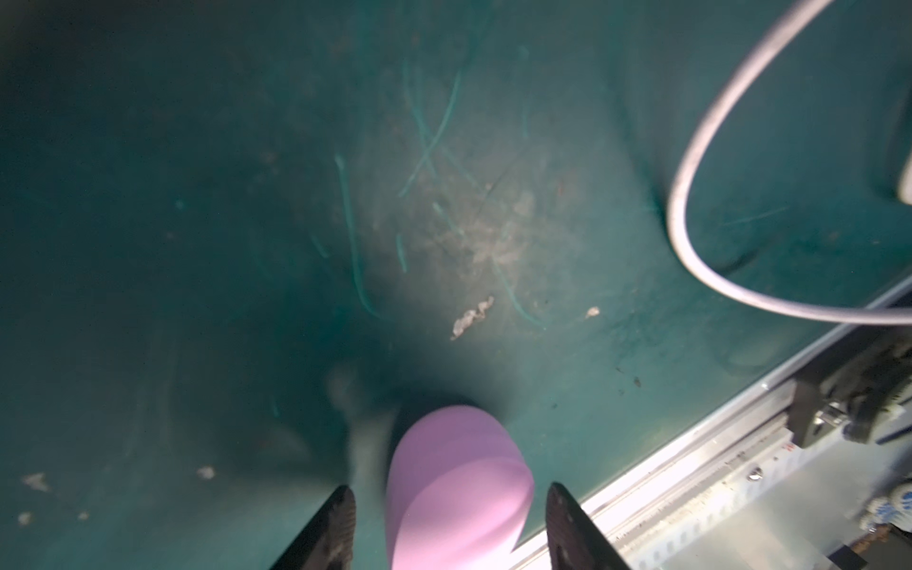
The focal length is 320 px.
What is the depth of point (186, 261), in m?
0.063
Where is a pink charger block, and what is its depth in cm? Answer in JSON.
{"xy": [460, 485], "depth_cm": 8.2}
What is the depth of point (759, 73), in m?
0.083
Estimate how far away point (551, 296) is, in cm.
9.5
